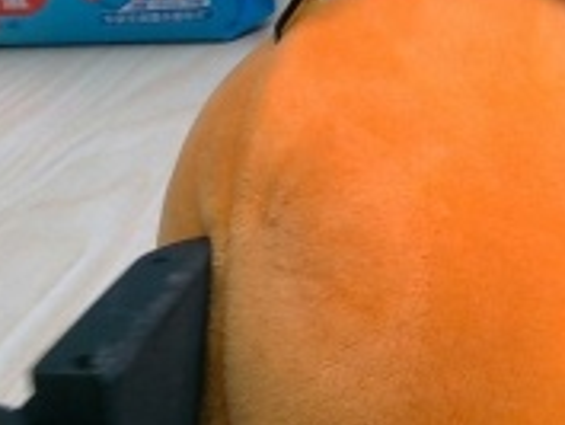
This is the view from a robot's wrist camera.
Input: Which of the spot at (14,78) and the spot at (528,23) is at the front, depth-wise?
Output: I'd say the spot at (528,23).
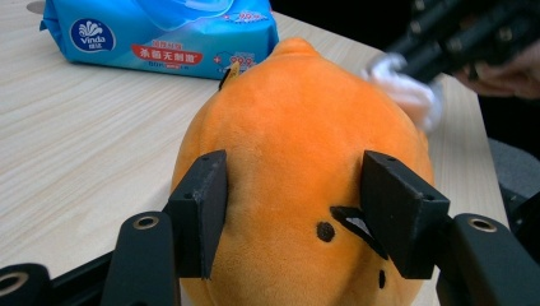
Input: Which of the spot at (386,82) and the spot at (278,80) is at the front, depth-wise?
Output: I'd say the spot at (278,80).
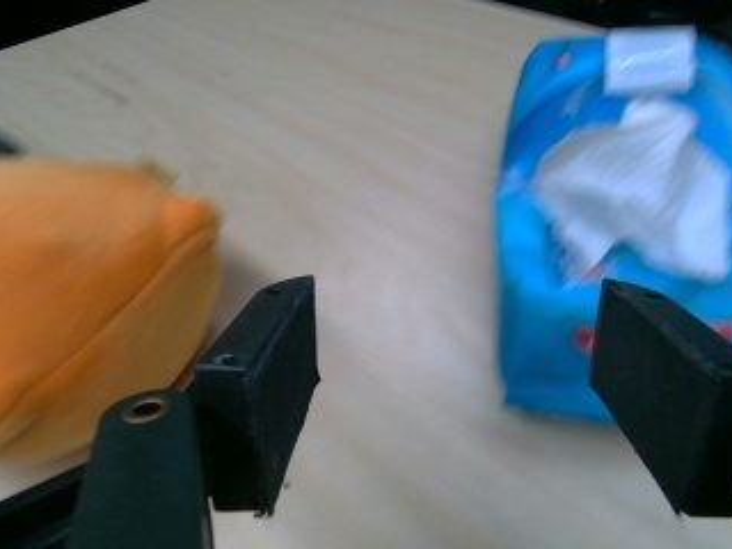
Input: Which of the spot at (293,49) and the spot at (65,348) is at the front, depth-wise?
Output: I'd say the spot at (65,348).
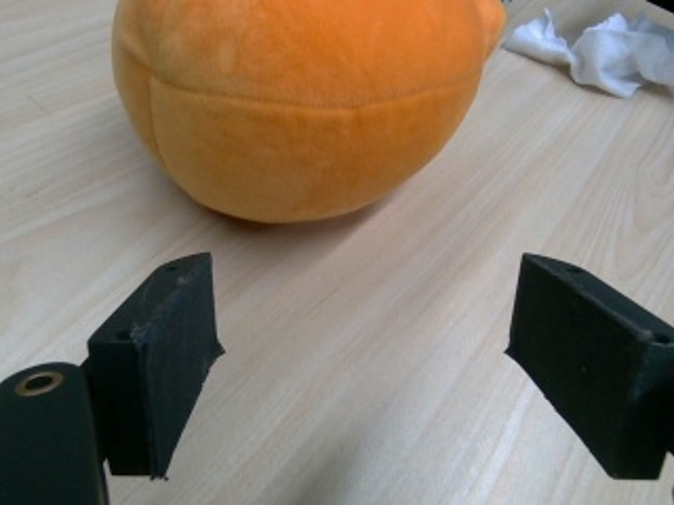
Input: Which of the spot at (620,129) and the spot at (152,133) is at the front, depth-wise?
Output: I'd say the spot at (152,133).
